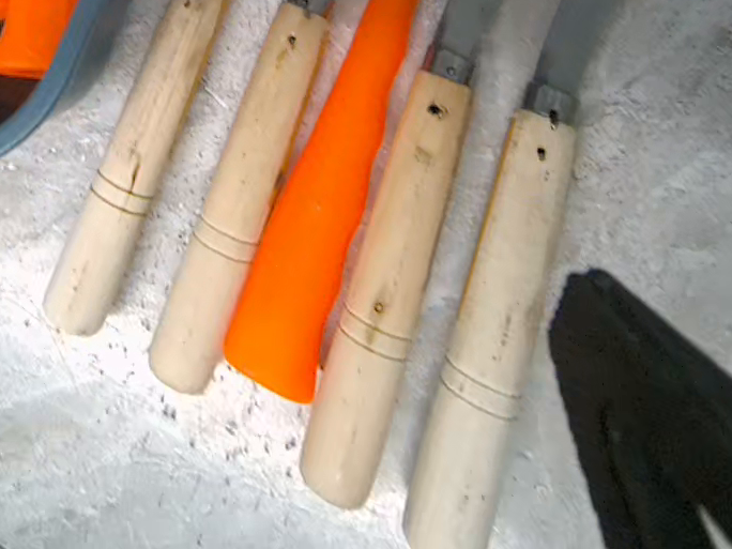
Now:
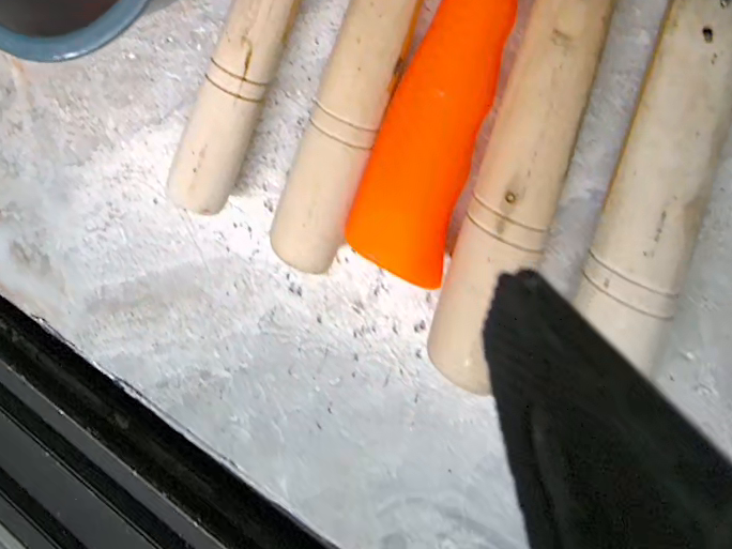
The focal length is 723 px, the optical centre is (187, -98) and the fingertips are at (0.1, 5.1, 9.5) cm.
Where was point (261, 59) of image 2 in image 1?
[148, 171]
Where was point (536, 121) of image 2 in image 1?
[401, 233]
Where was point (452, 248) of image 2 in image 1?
[324, 360]
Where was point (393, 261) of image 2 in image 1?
[269, 375]
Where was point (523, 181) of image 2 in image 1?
[390, 291]
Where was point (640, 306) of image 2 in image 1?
[489, 408]
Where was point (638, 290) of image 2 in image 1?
[488, 393]
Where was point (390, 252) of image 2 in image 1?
[266, 365]
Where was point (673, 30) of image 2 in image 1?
[514, 149]
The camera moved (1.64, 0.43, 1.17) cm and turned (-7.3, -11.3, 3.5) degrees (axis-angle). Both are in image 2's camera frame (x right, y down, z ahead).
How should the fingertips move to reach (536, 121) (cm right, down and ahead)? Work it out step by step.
Same point in image 1: (401, 233)
Lens distortion: small
Without the rotation = (401, 233) rotated by (7.3, 11.3, -3.5) degrees = (571, 131)
Shift in x = 571 − 536 = 35 px
Pixels from centre = 571 − 187 = 384 px
Depth = (focal length × move right − pixels from centre × move ahead) / shift = (723 × 1.64 − 384 × 1.17) / 35 = (1185.72 − 449.28) / 35 = 736.44 / 35 = 21.0 cm
Right of the camera ≈ 10.1 cm
Down from the camera ≈ 5.9 cm
From the fingertips = (right, down, depth) − fingertips = (10.1, 5.9, 21.0) − (0.1, 5.1, 9.5) = (10.0, 0.8, 11.5) cm
Between the fingers? no
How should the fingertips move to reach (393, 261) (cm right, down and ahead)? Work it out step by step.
Same point in image 1: (269, 375)
Lens distortion: small
Without the rotation = (269, 375) rotated by (7.3, 11.3, -3.5) degrees = (433, 261)
Shift in x = 433 − 393 = 40 px
Pixels from centre = 433 − 187 = 246 px
Depth = (focal length × move right − pixels from centre × move ahead) / shift = (723 × 1.64 − 246 × 1.17) / 40 = (1185.72 − 287.82) / 40 = 897.9 / 40 = 22.4 cm
Right of the camera ≈ 6.3 cm
Down from the camera ≈ 10.4 cm
From the fingertips = (right, down, depth) − fingertips = (6.3, 10.4, 22.4) − (0.1, 5.1, 9.5) = (6.2, 5.3, 12.9) cm
Between the fingers? no
